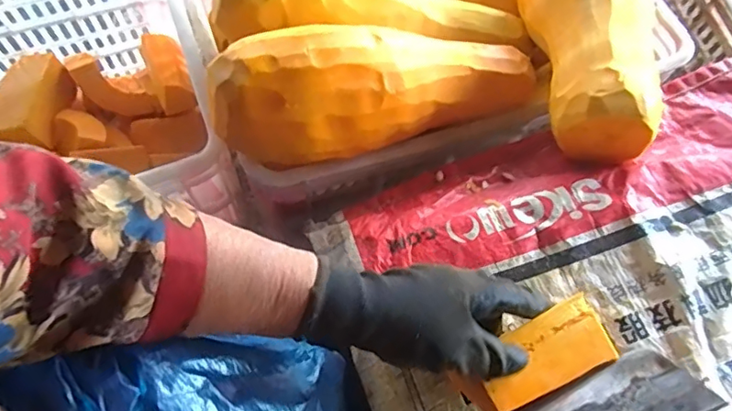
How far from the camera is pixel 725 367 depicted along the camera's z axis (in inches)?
16.82

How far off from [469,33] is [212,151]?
29.3 centimetres

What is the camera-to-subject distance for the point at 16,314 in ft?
0.87

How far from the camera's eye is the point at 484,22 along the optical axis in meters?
0.60

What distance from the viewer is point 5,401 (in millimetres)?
284

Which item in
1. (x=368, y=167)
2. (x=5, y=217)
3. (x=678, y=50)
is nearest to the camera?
(x=5, y=217)

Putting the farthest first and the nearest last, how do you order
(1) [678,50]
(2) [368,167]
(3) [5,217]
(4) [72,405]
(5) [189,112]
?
(5) [189,112] > (1) [678,50] > (2) [368,167] > (4) [72,405] > (3) [5,217]

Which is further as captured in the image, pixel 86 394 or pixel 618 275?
pixel 618 275

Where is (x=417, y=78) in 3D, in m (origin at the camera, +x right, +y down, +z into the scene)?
(0.045, -0.112, 0.483)

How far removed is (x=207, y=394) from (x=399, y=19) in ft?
1.28

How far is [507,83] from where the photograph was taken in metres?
0.54

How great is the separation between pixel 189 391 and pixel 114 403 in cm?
3.8

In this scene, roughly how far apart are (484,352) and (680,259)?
21.9cm

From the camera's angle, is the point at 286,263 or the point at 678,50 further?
the point at 678,50

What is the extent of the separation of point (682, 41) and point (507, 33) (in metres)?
0.19

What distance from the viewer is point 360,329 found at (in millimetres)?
324

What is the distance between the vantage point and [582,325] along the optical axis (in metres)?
0.40

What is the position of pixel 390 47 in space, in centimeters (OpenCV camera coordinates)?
(2.1, -13.7, 47.6)

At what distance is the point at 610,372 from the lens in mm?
389

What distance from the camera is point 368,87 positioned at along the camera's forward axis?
45.5 cm

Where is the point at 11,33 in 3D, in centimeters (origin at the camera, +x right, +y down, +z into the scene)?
(-45.2, -21.9, 70.2)

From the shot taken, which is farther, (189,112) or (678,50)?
(189,112)

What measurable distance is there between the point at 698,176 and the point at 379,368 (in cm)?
32.7
